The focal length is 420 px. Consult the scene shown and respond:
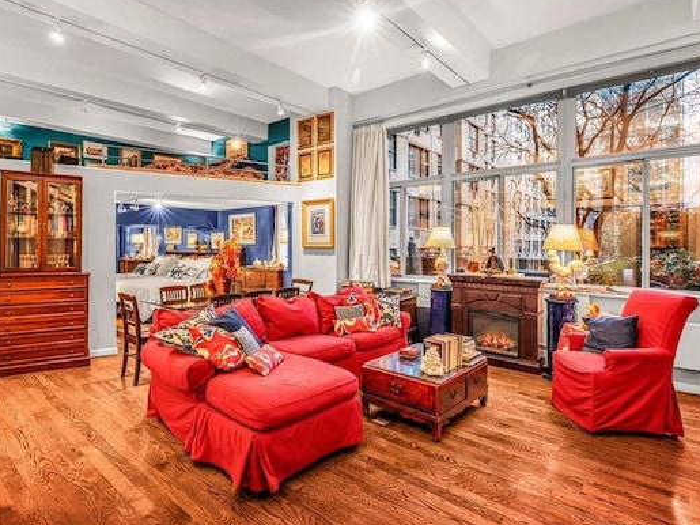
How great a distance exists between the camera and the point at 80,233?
4.83 meters

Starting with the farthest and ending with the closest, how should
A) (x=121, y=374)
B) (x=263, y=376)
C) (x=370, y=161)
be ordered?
(x=370, y=161)
(x=121, y=374)
(x=263, y=376)

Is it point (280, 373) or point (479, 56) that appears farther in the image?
point (479, 56)

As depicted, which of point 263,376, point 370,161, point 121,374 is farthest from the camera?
point 370,161

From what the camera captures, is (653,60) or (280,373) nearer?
(280,373)

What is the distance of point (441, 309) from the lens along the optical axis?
17.6ft

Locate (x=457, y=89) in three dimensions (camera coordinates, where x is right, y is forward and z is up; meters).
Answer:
(1.36, 5.49, 2.23)

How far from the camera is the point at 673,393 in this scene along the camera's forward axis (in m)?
3.24

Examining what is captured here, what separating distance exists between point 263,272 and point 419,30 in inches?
202

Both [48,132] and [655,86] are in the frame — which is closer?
[655,86]

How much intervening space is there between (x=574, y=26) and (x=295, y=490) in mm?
5195

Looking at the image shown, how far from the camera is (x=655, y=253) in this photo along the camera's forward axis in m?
4.67

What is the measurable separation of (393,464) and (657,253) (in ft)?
12.3

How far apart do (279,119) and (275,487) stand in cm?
693

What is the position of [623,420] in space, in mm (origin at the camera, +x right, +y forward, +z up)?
(1969, 3249, -1144)

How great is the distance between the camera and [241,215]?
951 cm

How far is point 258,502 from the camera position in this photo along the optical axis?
7.57 ft

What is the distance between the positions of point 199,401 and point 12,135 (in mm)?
6802

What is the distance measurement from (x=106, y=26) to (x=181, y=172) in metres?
2.33

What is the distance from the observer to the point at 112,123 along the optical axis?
7.66 m

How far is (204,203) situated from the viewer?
8422 mm

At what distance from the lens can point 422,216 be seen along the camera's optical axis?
6478mm

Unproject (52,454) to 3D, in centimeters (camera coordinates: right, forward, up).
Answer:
(-198, 272, -127)
